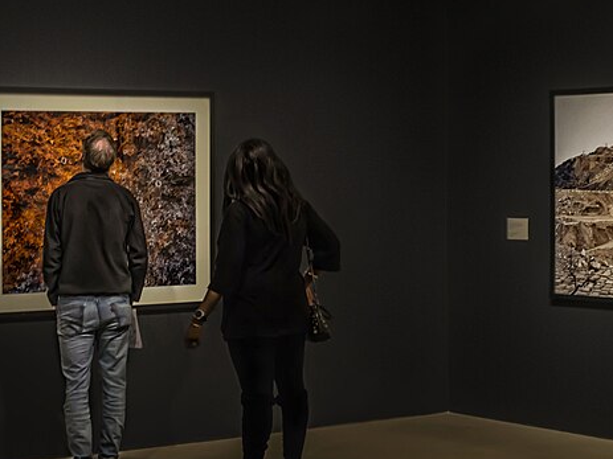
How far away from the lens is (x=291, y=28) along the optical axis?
7.36 meters

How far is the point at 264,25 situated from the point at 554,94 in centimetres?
154

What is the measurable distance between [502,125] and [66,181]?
244 centimetres

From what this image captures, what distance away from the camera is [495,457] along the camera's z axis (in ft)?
22.2

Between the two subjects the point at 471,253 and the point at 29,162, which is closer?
the point at 29,162

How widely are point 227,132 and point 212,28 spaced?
529mm

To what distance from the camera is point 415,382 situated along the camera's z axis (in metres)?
7.89

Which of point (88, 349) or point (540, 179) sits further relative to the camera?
point (540, 179)

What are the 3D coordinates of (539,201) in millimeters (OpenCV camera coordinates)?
(1224, -146, 7453)

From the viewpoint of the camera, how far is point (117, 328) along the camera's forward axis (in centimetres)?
617

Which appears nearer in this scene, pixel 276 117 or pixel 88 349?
pixel 88 349

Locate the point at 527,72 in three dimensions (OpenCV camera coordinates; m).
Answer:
(1.17, -0.83, 7.50)

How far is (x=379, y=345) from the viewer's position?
25.4 ft

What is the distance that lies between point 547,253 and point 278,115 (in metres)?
1.58

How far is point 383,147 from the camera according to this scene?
7744 mm

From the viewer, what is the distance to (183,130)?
275 inches

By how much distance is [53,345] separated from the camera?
666cm

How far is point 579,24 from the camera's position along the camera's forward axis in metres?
7.24

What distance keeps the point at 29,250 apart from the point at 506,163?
2.63m

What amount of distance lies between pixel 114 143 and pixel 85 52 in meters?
0.45

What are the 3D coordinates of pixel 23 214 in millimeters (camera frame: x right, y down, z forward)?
(-1312, -67, 6542)
